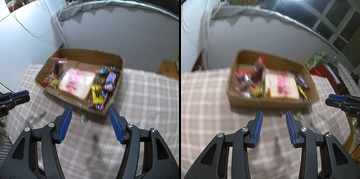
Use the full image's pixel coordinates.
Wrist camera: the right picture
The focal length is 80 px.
Camera-to-green carton at (316, 58) range (inches)? Round it. Just the number.

32

The cardboard box at (270, 103) further away than pixel (226, 38)?

no

Range to pixel (247, 138) (inches)? Round it. Just the number.

3

Identify the one closer to the camera: pixel (272, 107) or pixel (335, 59).

pixel (272, 107)

Quick one: pixel (249, 74) nearer the lens than pixel (265, 124)?

no

does pixel (296, 140) exceed 2 inches in distance from the camera

yes

